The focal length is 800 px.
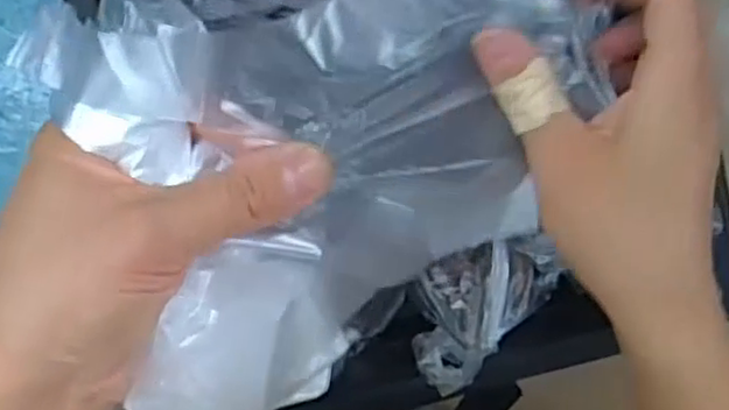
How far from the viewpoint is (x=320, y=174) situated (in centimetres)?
24.6

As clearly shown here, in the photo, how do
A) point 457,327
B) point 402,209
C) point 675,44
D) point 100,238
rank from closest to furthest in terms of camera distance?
1. point 100,238
2. point 675,44
3. point 402,209
4. point 457,327

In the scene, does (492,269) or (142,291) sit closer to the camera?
(142,291)

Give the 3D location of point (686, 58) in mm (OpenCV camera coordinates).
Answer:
(108, -49, 260)

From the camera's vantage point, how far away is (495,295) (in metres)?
0.453

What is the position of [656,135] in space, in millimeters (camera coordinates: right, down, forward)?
(97, -23, 260)

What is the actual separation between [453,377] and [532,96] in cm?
17.7

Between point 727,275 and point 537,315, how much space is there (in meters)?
0.108

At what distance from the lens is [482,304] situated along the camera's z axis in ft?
1.476

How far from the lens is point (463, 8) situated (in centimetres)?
28.6

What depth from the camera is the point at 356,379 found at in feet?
1.525

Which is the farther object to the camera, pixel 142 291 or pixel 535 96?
pixel 535 96

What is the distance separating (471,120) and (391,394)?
0.736 feet

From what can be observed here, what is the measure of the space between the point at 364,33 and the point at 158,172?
0.276 feet

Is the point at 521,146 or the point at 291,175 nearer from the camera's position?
the point at 291,175

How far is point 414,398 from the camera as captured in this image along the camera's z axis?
46.1 centimetres

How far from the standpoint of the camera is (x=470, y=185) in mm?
288

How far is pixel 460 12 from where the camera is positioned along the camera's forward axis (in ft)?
0.936

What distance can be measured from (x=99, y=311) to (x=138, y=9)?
0.094 m

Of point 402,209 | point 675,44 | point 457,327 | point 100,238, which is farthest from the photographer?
point 457,327

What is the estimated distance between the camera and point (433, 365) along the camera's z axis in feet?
1.310

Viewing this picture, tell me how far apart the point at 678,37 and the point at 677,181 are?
1.91 inches

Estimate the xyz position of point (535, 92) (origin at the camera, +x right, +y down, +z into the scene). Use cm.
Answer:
(5.9, -3.9, 27.2)
